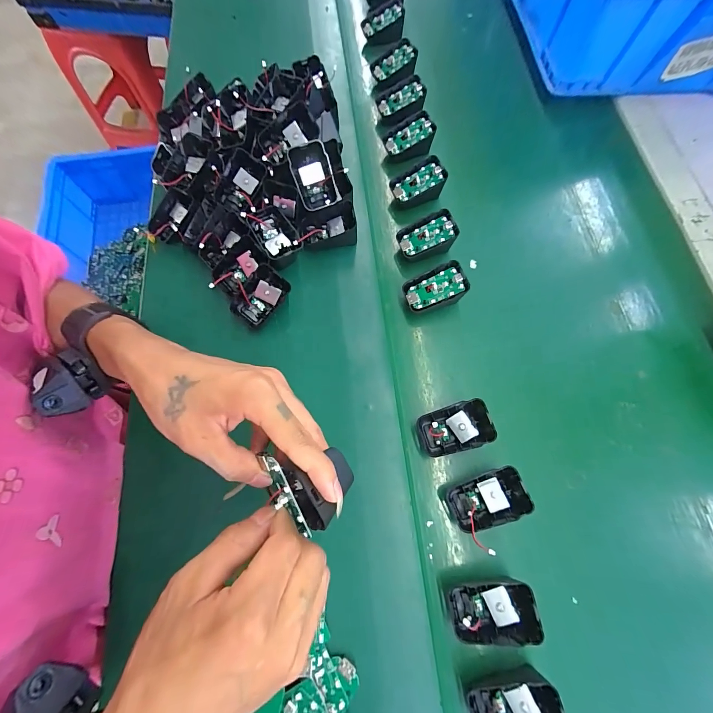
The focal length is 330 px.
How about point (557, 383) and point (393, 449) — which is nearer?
point (393, 449)

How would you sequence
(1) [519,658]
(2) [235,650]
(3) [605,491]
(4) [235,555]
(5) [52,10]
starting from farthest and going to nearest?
(5) [52,10]
(3) [605,491]
(1) [519,658]
(4) [235,555]
(2) [235,650]

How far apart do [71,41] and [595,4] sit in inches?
57.65

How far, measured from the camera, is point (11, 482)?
0.21 meters

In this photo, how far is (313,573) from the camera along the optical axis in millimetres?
192

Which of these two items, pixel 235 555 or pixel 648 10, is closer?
pixel 235 555

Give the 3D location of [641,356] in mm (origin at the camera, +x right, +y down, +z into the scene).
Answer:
(335, 0, 386)

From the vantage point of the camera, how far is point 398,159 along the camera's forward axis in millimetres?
470

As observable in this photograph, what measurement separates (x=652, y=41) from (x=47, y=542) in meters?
0.86

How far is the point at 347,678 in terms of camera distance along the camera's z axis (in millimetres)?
276

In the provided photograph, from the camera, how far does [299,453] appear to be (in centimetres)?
19.5

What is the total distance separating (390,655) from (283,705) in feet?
0.34

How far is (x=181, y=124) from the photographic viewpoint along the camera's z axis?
18.26 inches

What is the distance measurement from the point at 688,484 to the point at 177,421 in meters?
0.48

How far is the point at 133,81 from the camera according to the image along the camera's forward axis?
43.99 inches

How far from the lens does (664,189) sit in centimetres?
45.1

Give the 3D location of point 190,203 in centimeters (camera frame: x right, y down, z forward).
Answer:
(-20.8, -19.2, 41.1)

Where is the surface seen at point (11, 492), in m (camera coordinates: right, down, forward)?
(-0.223, 0.088, 0.213)

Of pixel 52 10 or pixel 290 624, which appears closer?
pixel 290 624

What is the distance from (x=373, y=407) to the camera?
0.35 meters

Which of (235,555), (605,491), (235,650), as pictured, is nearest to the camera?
(235,650)

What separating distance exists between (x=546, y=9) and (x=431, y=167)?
47.4 centimetres

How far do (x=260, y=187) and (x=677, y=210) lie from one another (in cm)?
54.6
